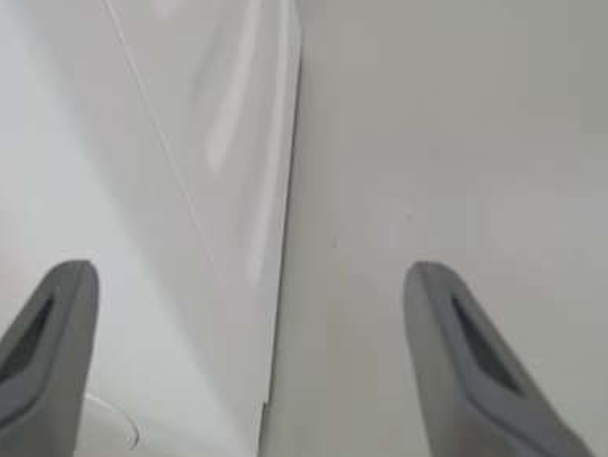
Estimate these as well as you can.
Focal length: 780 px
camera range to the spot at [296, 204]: 56.9 cm
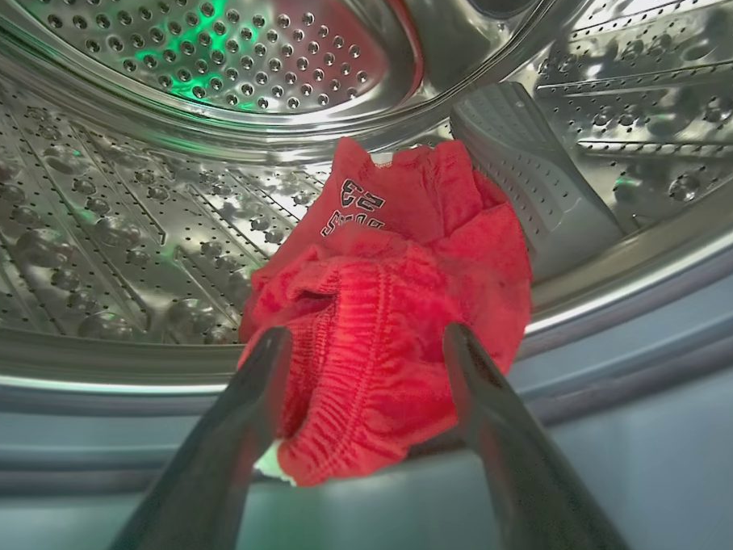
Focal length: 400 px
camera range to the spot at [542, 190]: 19.8 cm
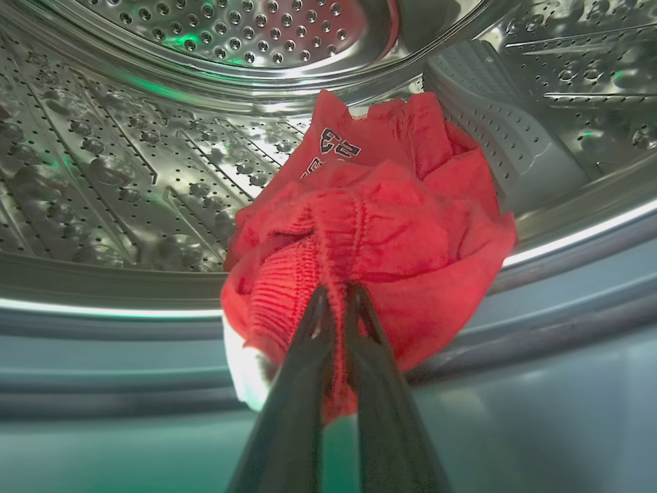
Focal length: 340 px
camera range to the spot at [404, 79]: 28.6 cm
